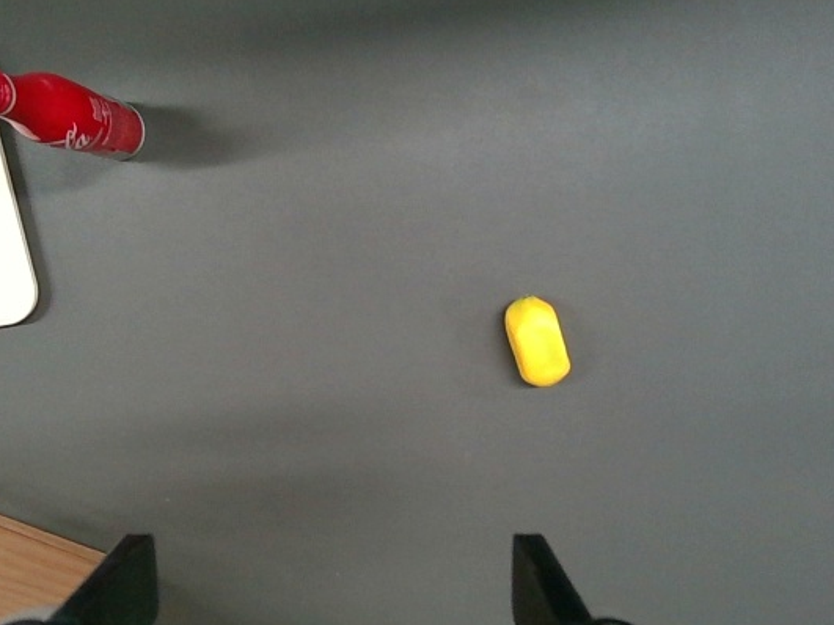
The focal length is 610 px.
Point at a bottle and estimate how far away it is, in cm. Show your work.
Position in the image: (60, 113)
Edge pixels: (36, 141), (62, 77)
Size in pixels = sqrt((62 - 36)^2 + (141 - 77)^2) = 69 px
True size ≈ 5.2 cm
Distance = focal length * true size / size in pixels = 610 * 5.2 / 69 = 46.0 cm
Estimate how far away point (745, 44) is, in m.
0.513
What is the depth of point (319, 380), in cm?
58.6
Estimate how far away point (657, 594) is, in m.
0.606
